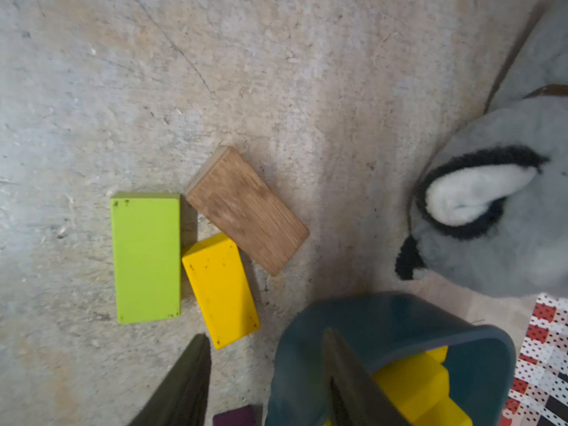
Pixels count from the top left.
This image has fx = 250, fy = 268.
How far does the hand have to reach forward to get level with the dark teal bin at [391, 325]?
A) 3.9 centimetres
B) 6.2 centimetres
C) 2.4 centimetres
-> A)
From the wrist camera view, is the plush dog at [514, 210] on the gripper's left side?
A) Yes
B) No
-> B)
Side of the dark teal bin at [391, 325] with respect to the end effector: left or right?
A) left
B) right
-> B)
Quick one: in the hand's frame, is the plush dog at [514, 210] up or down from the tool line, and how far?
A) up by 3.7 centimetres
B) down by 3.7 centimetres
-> A)
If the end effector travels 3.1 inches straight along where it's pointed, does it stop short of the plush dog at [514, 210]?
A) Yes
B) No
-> B)
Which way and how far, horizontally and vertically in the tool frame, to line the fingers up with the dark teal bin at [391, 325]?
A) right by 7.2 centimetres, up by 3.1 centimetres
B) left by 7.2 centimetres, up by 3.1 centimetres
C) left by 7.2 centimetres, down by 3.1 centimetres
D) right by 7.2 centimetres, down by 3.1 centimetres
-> D)
